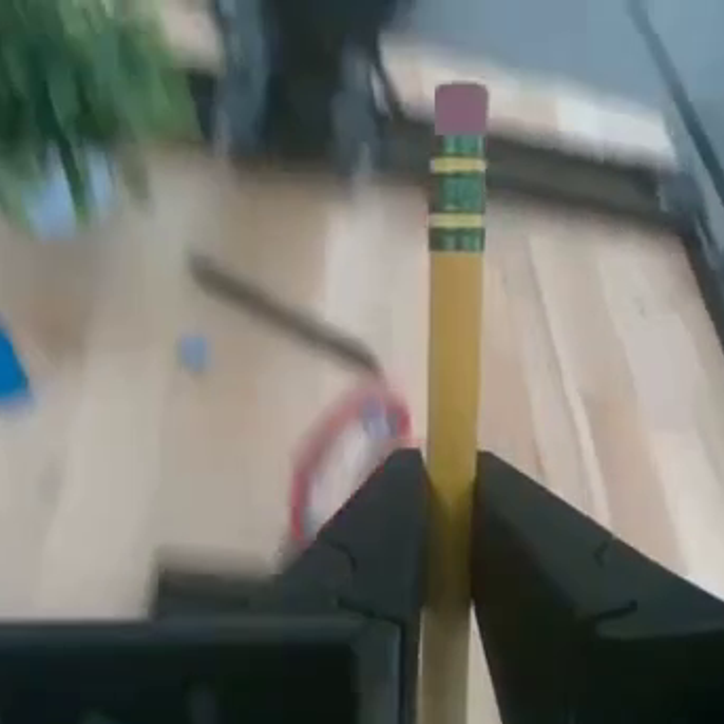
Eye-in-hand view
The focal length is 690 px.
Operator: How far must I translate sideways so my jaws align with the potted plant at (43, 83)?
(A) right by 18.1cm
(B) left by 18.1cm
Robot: (B) left by 18.1cm
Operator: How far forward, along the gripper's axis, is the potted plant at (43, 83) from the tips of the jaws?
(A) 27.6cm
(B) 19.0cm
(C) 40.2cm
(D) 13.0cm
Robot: (A) 27.6cm
